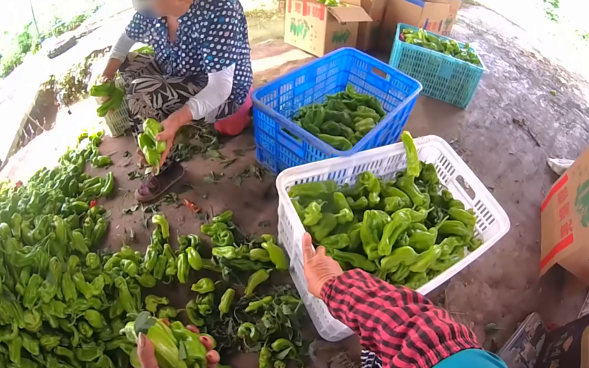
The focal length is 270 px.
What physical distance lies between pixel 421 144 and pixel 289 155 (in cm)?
45.4

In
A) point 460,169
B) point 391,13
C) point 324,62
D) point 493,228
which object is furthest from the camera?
point 391,13

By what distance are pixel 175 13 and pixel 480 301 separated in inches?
55.81

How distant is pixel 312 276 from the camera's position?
0.497m

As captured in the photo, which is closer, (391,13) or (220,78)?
(220,78)

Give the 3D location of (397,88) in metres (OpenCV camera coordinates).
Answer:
(0.461, -0.432, 1.101)

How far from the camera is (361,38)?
177.2 cm

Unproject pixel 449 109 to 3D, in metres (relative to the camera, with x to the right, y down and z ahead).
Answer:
(0.959, -0.464, 1.429)

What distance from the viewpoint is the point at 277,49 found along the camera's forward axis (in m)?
1.831

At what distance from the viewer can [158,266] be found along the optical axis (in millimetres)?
800

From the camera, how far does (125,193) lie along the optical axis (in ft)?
3.348

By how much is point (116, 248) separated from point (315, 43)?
162.0 centimetres

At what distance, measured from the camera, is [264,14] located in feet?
12.048

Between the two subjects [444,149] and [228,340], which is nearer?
[228,340]

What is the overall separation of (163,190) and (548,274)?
5.553 ft

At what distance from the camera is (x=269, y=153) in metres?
1.005

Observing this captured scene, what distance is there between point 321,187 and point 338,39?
1347mm

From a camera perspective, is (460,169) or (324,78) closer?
(460,169)

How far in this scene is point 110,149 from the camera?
3.797 feet

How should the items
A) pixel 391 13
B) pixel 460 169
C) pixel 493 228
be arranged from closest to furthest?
pixel 493 228
pixel 460 169
pixel 391 13

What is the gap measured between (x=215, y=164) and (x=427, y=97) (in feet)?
4.238

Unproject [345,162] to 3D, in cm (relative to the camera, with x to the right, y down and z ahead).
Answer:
(14.1, -5.9, 73.5)

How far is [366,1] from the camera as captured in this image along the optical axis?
1470mm
